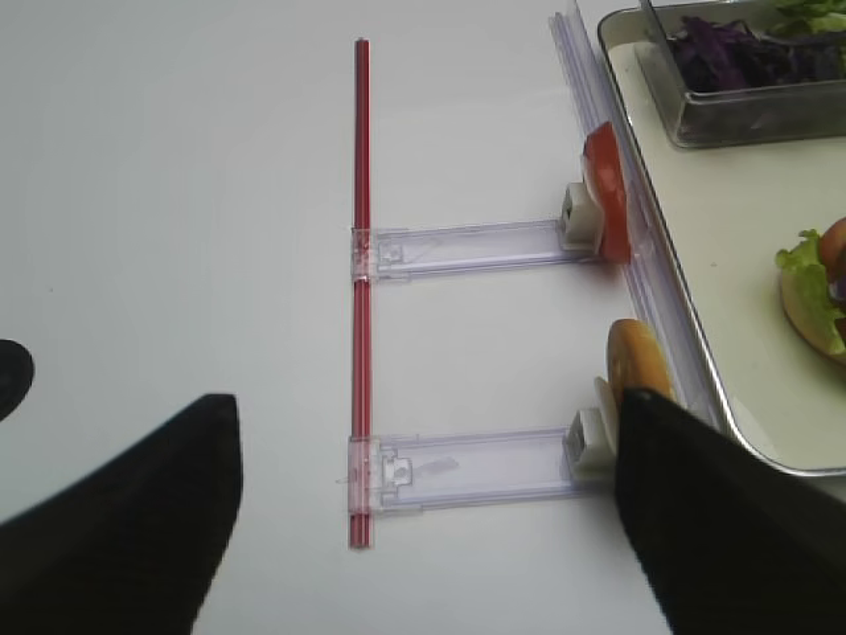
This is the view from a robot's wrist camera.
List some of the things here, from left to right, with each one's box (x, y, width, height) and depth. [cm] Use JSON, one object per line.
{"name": "red rod", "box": [349, 40, 22, 509], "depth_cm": 31.8}
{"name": "clear plastic rail", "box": [349, 429, 260, 86], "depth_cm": 33.4}
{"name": "clear plastic rail", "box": [353, 220, 244, 62], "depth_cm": 41.3}
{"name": "white plastic block", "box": [560, 183, 43, 68], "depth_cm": 38.0}
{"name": "white plastic block", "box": [567, 409, 48, 65], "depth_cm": 29.7}
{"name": "red tomato", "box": [583, 122, 48, 141], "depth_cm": 36.3}
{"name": "metal tray", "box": [597, 9, 249, 467], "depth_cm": 41.3}
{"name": "metal container", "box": [637, 0, 209, 148], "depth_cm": 42.8}
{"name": "green lettuce", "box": [776, 230, 70, 125], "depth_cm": 35.3}

